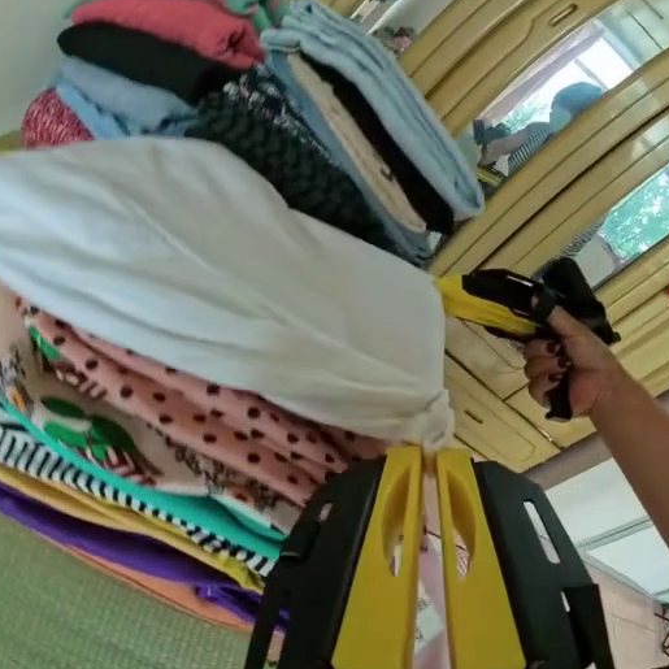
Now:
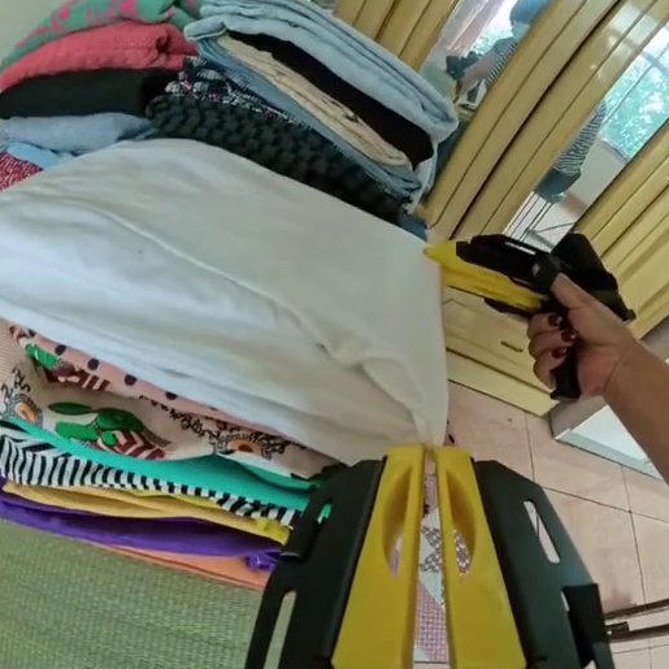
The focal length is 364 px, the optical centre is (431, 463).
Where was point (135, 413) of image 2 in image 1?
[128, 430]
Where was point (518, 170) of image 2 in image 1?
[519, 256]
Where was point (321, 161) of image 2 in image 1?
[347, 209]
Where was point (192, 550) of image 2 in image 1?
[146, 568]
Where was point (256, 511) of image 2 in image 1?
[224, 549]
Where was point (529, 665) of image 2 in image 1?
on the gripper
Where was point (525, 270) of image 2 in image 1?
moved
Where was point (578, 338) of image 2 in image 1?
moved
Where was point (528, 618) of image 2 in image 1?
on the gripper
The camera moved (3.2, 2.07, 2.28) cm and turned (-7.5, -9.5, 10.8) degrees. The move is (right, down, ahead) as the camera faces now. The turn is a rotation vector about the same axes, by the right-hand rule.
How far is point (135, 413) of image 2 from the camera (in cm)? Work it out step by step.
Match in image 1: (128, 430)
Lens distortion: too large to triangulate
Depth ≈ 20.1 cm
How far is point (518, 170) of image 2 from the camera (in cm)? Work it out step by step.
Match in image 1: (519, 256)
Lens distortion: too large to triangulate
Depth ≈ 68.6 cm
